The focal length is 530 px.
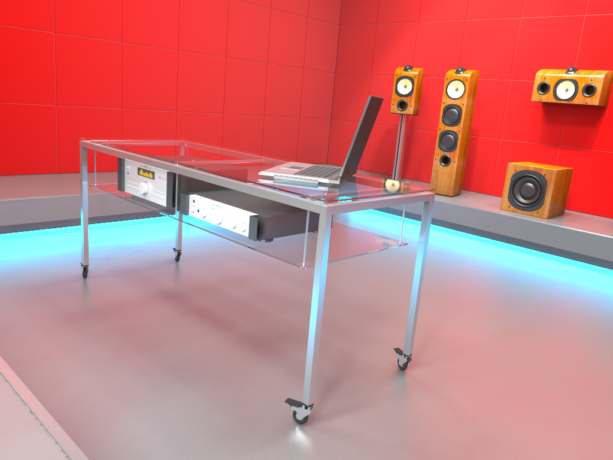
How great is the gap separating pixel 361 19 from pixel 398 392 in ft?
15.2

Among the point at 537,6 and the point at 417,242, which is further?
the point at 537,6

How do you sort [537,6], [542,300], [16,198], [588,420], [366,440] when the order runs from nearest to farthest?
1. [366,440]
2. [588,420]
3. [542,300]
4. [16,198]
5. [537,6]

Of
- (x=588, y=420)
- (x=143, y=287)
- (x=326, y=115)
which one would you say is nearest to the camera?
(x=588, y=420)

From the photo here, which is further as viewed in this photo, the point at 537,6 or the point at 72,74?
the point at 537,6

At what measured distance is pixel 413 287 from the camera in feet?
6.18

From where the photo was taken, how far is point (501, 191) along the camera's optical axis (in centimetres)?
470

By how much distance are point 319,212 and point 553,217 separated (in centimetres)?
308

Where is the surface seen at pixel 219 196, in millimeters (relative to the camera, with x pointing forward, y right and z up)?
(1960, -322, 123)

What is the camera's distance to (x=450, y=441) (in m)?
1.58

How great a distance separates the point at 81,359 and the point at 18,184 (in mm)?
2097

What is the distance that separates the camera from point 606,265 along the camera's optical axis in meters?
3.63

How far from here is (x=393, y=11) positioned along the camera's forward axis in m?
5.25

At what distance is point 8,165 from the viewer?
12.2 ft

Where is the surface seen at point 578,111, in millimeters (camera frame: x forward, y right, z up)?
(4184, 2144, 932)

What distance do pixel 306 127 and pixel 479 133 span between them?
6.04 ft

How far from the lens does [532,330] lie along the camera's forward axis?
246 centimetres

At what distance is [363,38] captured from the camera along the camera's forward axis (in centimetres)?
555

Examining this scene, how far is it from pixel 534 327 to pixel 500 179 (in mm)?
2460

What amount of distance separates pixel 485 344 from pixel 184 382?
49.9 inches

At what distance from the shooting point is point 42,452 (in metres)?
1.02

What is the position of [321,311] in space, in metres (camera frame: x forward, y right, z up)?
(1.50, 0.04, -0.23)

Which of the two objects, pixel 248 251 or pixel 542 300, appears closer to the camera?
pixel 542 300
